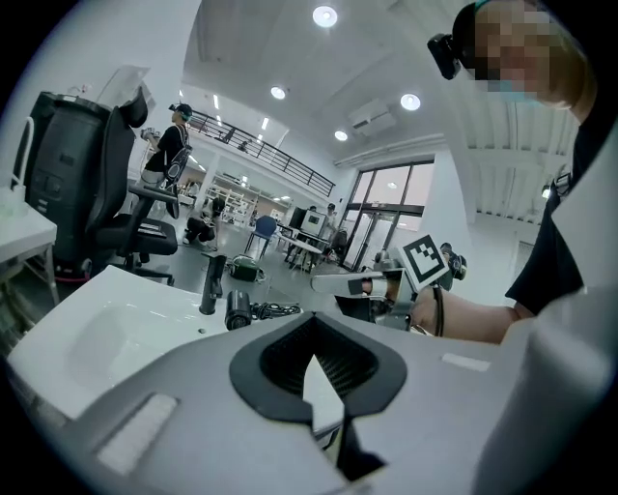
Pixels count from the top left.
Question: How far does the point at (354, 174) lie from the point of view of this shot?
Answer: 5.70m

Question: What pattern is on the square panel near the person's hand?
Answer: It has a black and white blocky marker pattern.

Question: Say how far the spot located at (237, 311) is from the point at (300, 190).
Answer: 5.78m

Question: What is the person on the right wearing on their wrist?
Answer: a dark band

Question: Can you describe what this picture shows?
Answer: A fisheye view of a bright, high-ceilinged indoor workspace, with a white basin and black items on the left, a person in dark clothing on the right, and other people, chairs and tables in the background.

Question: Which one is more distant from the lens: the point at (284, 147) or the spot located at (237, 311)?
Answer: The point at (284, 147)

Question: closer one? the point at (300, 190) / the point at (251, 158)
Answer: The point at (251, 158)

